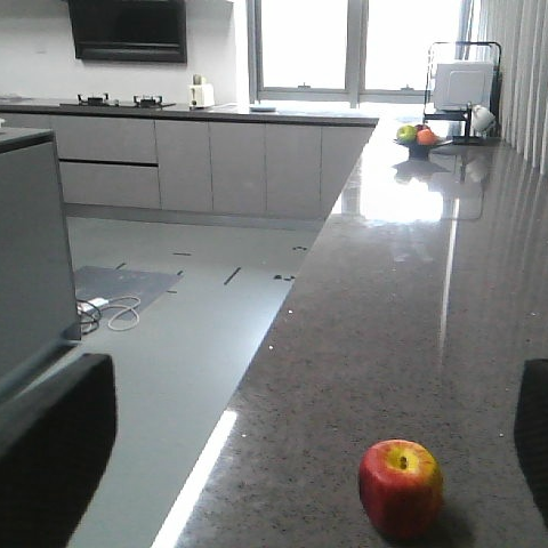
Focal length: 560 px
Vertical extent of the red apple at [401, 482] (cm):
6.5
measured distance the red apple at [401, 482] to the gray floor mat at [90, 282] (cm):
307.0
